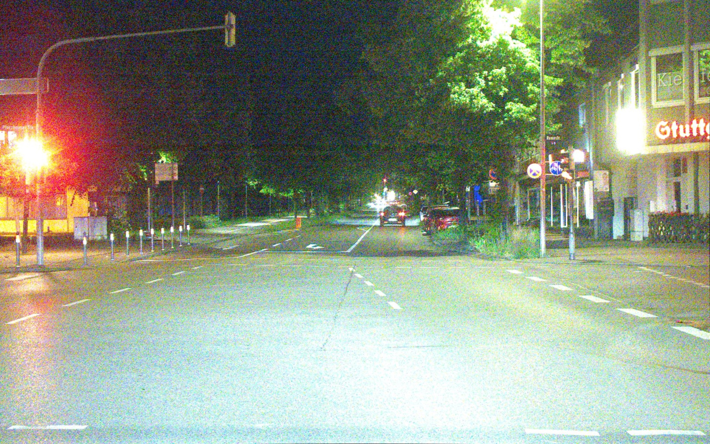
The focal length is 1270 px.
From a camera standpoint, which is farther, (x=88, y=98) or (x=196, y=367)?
(x=88, y=98)

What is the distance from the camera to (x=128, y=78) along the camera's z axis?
57428mm

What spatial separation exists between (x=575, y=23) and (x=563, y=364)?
31.7 m

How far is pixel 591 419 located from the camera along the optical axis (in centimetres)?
917

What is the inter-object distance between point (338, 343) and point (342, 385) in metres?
3.24

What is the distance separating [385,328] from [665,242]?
2629 cm

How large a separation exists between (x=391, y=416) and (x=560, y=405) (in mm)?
1517

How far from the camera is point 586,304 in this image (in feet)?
66.0

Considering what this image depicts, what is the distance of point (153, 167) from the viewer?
60.1 m

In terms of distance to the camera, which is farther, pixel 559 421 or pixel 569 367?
pixel 569 367

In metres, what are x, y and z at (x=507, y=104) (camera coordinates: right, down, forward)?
(4.89, -3.53, 39.84)

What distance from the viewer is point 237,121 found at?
232 feet

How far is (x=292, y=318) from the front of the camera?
17.1 m

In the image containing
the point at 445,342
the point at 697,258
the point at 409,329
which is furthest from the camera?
the point at 697,258

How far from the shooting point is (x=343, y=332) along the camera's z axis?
1536cm

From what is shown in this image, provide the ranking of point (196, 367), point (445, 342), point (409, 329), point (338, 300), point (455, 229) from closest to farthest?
point (196, 367), point (445, 342), point (409, 329), point (338, 300), point (455, 229)

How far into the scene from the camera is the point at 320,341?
14.1 meters

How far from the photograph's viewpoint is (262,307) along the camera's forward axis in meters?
18.9

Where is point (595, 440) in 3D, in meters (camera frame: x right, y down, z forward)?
(1.60, 1.46, 8.36)

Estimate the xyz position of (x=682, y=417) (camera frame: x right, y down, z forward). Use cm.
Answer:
(241, 146, 928)

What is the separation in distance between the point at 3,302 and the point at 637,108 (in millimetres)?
30254

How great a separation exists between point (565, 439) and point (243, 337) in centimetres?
658

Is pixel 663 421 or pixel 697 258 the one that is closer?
pixel 663 421
